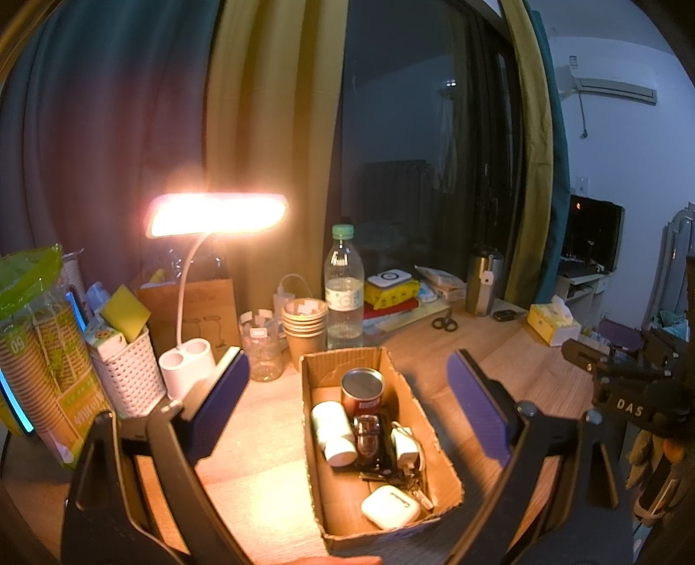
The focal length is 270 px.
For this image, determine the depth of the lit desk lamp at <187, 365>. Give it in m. 0.319 m
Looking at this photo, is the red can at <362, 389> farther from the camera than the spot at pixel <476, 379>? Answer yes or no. yes
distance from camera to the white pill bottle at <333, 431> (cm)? 26.4 cm
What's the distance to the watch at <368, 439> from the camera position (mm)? 234 mm
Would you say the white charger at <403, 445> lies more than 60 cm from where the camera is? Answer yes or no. no
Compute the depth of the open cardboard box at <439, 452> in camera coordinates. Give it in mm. 206 mm
